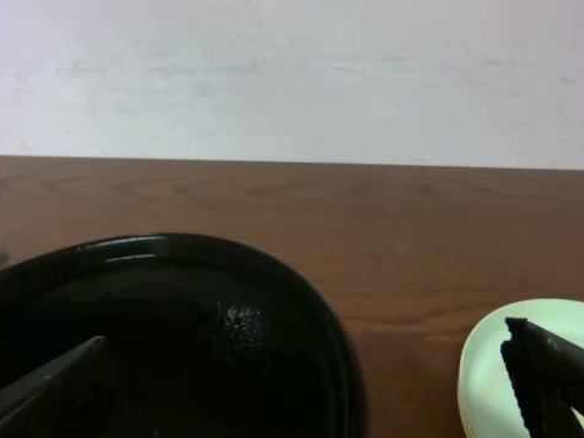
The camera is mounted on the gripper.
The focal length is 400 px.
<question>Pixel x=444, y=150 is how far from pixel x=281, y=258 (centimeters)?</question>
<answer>32.7 cm</answer>
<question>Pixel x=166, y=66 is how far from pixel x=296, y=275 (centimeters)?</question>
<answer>37.7 cm</answer>
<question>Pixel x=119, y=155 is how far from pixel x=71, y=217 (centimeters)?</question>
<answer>17.7 cm</answer>
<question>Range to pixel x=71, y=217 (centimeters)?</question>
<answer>48.2 cm</answer>
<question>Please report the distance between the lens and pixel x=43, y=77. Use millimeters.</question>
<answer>580 mm</answer>
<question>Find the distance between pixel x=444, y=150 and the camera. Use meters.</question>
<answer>0.577 m</answer>
